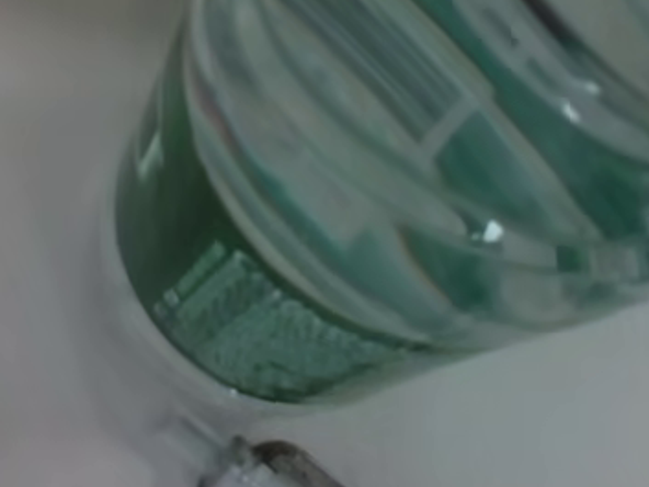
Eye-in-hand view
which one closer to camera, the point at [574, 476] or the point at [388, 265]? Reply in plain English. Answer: Of the point at [574, 476] and the point at [388, 265], the shallower in depth is the point at [388, 265].
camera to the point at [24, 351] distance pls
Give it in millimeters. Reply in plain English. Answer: In camera coordinates, the point at [24, 351] has a depth of 185mm.
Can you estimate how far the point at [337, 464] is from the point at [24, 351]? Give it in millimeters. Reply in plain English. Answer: The distance of the point at [24, 351] from the point at [337, 464] is about 56mm.
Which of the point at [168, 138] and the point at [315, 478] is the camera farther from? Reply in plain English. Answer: Out of the point at [168, 138] and the point at [315, 478], the one further from the camera is the point at [315, 478].
